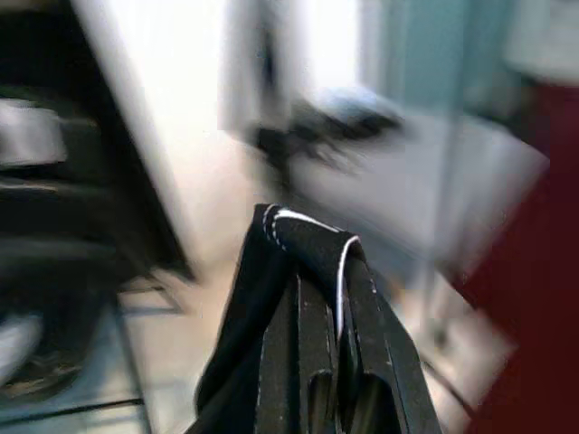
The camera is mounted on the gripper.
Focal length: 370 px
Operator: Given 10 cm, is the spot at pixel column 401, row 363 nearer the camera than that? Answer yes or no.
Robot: Yes
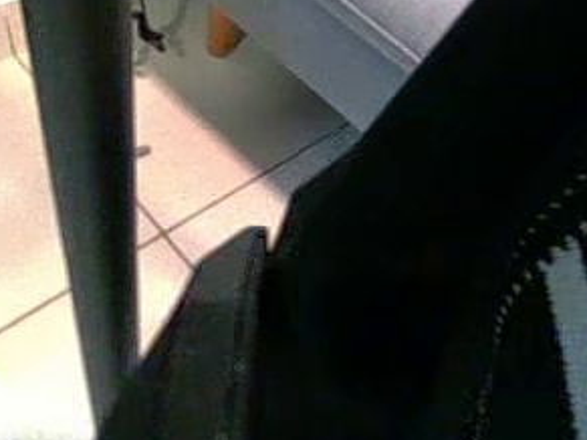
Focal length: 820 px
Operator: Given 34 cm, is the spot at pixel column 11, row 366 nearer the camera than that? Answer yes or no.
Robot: No
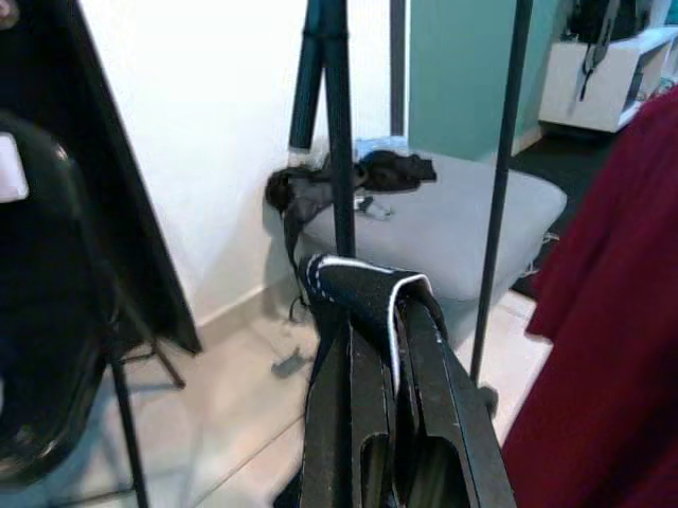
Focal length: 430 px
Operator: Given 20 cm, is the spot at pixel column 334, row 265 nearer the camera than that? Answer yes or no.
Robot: Yes
